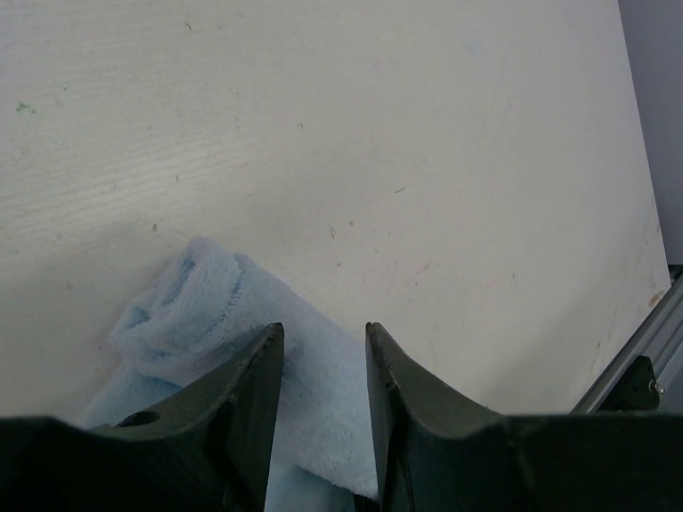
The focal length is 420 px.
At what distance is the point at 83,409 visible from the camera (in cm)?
18.4

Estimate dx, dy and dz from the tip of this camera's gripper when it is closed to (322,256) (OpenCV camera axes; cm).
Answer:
(-0.7, -2.6, 10.5)

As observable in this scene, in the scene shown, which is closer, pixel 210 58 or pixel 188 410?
pixel 188 410

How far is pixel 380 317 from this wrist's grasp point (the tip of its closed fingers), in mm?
133

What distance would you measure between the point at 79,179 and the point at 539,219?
1.163ft

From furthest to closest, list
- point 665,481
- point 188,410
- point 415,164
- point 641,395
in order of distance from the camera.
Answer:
1. point 641,395
2. point 415,164
3. point 188,410
4. point 665,481

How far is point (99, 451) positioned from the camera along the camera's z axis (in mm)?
40

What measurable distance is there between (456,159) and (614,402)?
324 mm

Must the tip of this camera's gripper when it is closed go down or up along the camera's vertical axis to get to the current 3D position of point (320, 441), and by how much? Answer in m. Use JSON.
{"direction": "down", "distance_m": 0.056}

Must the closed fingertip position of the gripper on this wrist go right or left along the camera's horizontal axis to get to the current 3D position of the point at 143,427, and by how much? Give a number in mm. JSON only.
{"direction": "left", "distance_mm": 24}

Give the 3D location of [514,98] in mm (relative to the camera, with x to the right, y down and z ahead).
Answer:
(145, -140, 361)

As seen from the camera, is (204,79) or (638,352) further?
(638,352)

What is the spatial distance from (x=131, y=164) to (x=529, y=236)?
319 millimetres

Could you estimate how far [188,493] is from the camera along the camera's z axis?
56 millimetres

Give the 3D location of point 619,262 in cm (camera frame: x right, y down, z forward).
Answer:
(30.7, 0.4, 46.6)

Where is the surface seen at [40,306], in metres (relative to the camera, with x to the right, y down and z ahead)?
(-0.132, 0.020, 0.175)

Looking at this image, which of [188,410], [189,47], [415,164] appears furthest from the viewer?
[415,164]

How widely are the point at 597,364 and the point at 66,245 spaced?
47.9cm

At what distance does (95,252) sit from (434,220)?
215 mm

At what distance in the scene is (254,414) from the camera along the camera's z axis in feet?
0.31

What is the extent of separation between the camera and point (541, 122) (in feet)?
1.25

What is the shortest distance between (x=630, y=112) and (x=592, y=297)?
0.758 feet

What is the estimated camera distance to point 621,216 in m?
0.47

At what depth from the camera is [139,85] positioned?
7.75 inches

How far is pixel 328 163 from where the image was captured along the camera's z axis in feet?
0.84

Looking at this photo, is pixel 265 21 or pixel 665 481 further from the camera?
pixel 265 21

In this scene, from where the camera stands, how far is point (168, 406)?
0.255 feet
